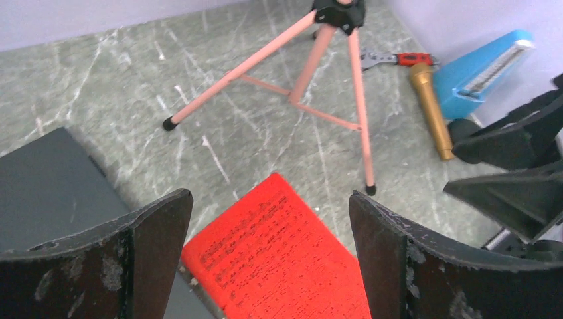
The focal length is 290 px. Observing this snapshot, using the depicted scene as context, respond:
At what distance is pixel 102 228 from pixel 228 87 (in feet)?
1.621

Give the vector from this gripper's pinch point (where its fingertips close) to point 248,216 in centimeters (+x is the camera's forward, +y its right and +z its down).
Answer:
(32.3, -4.7, 7.4)

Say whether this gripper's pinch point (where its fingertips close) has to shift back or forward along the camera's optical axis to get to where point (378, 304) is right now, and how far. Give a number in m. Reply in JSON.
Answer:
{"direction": "back", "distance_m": 0.045}

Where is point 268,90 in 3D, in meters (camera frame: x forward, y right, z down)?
(0.577, -0.025, -0.143)

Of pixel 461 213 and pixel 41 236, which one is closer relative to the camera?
pixel 41 236

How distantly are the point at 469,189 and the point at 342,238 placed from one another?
262 millimetres

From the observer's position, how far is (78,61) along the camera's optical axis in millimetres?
502

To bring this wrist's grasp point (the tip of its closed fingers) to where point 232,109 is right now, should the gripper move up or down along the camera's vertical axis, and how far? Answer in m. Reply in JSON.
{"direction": "up", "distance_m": 0.114}

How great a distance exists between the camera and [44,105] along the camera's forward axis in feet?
1.508

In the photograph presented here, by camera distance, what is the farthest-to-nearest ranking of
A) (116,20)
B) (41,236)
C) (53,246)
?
1. (116,20)
2. (41,236)
3. (53,246)

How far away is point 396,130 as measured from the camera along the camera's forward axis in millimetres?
618

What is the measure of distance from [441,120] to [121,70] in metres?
0.651

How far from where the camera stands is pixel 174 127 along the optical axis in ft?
1.621

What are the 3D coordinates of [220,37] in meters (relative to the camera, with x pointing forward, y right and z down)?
(0.596, -0.125, -0.258)

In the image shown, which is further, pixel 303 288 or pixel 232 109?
pixel 232 109

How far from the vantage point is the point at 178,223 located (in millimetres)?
130

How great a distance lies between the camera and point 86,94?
1.586ft

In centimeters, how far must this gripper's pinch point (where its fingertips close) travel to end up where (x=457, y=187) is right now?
21.9

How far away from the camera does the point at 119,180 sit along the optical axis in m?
0.446

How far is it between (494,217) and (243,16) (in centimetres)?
59.6

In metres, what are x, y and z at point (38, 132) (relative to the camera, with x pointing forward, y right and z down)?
(0.442, -0.379, -0.045)

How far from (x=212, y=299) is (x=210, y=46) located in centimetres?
46.7

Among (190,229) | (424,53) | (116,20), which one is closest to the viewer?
(190,229)

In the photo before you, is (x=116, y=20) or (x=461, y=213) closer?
(x=116, y=20)

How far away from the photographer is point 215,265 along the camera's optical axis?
0.431 metres

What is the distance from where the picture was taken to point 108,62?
0.514 m
